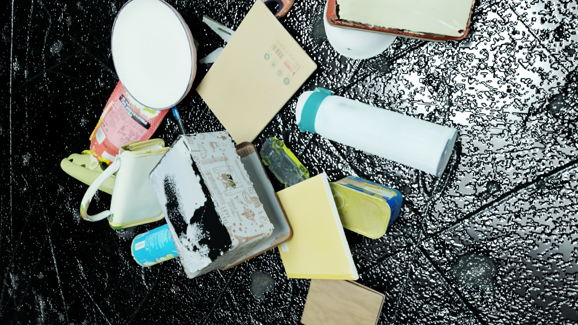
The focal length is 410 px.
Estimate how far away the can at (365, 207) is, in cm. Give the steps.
Edge pixels: (329, 183), (400, 207)
Physical size ≈ 10.9 cm
Size in pixels = √((400 − 329)² + (207 − 183)²) = 75 px
Distance = focal length × physical size ÷ size in pixels = 410 × 10.9 ÷ 75 = 59.6 cm
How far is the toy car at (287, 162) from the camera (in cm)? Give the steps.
Edge pixels: (264, 141), (300, 182)
Physical size ≈ 8.8 cm
Size in pixels = √((300 − 264)² + (182 − 141)²) = 55 px
Distance = focal length × physical size ÷ size in pixels = 410 × 8.8 ÷ 55 = 65.6 cm
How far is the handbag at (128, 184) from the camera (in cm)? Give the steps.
Edge pixels: (125, 144), (125, 228)
Physical size ≈ 15.5 cm
Size in pixels = 228 − 144 = 84 px
Distance = focal length × physical size ÷ size in pixels = 410 × 15.5 ÷ 84 = 75.7 cm
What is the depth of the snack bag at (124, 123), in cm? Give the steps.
Edge pixels: (137, 101), (102, 161)
Physical size ≈ 13.8 cm
Size in pixels = √((137 − 102)² + (161 − 101)²) = 69 px
Distance = focal length × physical size ÷ size in pixels = 410 × 13.8 ÷ 69 = 82.0 cm
